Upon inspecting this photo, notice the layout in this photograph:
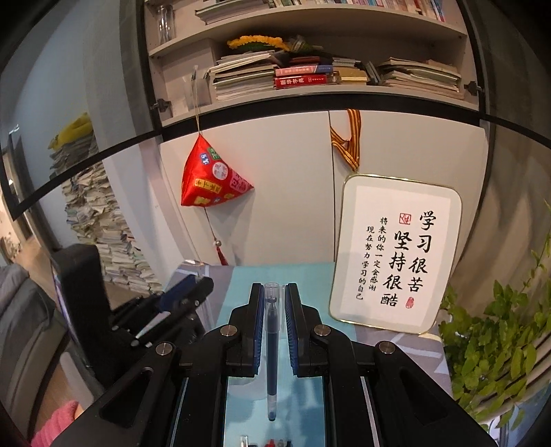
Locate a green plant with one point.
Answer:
[492, 344]

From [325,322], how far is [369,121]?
1.549 feet

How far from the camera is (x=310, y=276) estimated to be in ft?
1.438

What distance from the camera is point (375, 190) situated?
10.94 inches

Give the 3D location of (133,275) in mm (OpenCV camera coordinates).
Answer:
(-865, 253, 1083)

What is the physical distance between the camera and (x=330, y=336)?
7.5 cm

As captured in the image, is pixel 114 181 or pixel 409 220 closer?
pixel 409 220

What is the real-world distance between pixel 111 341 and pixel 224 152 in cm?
55.4

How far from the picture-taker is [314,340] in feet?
0.247

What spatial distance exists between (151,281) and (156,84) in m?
1.001

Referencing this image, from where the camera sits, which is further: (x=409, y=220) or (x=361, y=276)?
(x=361, y=276)

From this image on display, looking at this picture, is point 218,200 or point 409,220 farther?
point 218,200

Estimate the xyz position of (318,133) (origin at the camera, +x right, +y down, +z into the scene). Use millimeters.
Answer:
(112, -255, 484)

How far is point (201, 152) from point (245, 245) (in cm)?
35.8

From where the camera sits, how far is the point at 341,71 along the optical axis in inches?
17.16

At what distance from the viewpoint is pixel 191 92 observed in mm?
488

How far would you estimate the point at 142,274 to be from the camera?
1045 millimetres

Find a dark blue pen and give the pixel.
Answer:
[271,347]

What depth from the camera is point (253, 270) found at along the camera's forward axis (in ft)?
1.567
